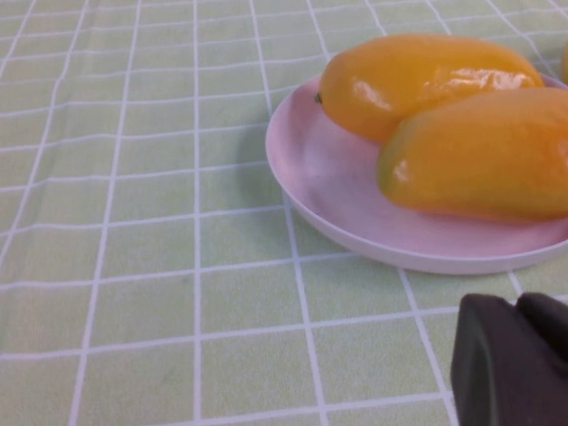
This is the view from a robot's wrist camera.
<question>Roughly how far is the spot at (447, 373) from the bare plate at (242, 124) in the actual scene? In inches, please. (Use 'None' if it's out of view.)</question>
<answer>None</answer>
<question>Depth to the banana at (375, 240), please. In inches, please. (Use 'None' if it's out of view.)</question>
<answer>None</answer>
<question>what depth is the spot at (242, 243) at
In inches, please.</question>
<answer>Approximately 12.1 in</answer>
